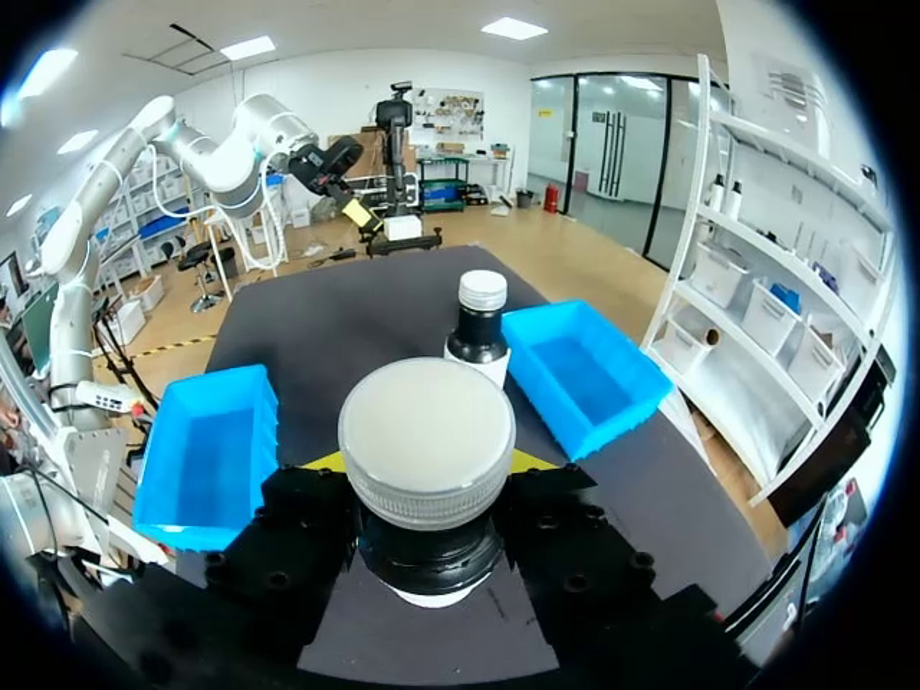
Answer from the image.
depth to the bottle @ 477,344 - 27.0 cm
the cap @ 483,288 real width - 3.9 cm
